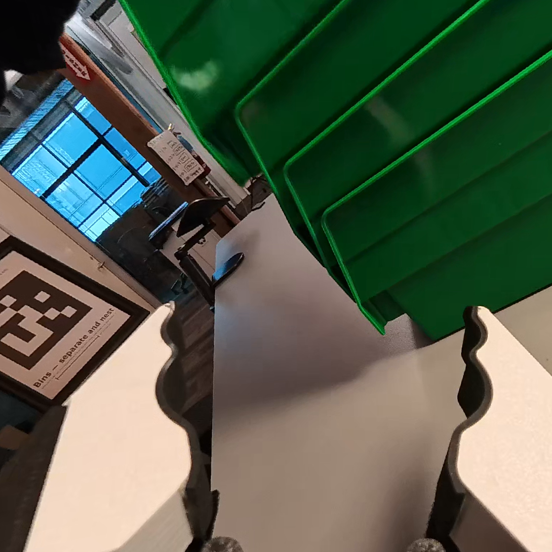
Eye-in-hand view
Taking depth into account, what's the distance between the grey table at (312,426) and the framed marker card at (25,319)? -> It's about 28.1 inches.
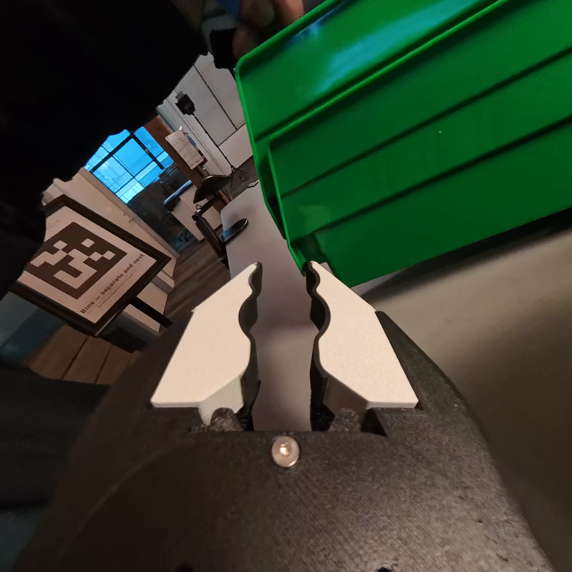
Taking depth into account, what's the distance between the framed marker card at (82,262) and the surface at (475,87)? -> It's about 28.8 inches.
